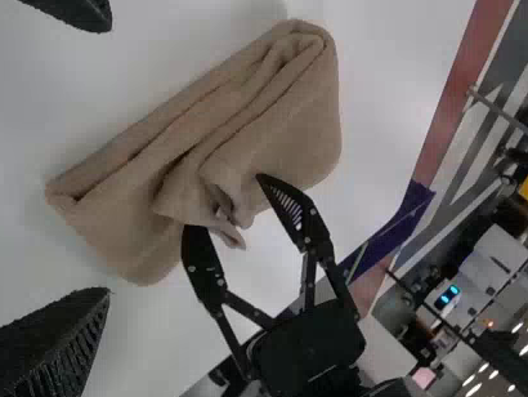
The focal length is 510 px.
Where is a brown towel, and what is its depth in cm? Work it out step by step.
Position in the image: (263, 112)
Endpoints: (95, 249), (337, 82)
Size in pixels = √((337 - 95)² + (249 - 82)²) = 294 px
Real size ≈ 22.8 cm
Depth = focal length · real size / size in pixels = 510 · 22.8 / 294 = 39.6 cm
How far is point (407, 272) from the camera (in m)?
6.919
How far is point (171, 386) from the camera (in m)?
0.724
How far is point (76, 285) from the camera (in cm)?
41.1
